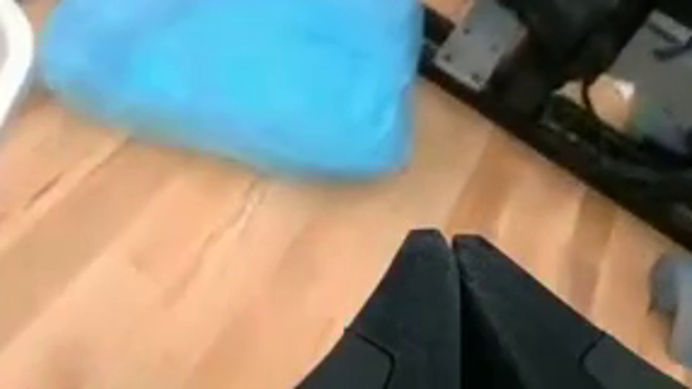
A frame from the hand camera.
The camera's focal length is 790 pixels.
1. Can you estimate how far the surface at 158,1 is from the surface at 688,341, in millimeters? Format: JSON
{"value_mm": 485}
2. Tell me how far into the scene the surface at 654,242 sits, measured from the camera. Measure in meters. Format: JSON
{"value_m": 0.680}
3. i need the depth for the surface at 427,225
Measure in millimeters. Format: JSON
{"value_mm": 596}
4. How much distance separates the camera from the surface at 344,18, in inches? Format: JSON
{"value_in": 25.0}
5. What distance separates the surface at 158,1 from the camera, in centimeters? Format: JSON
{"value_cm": 59.1}
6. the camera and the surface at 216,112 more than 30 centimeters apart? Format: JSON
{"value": true}
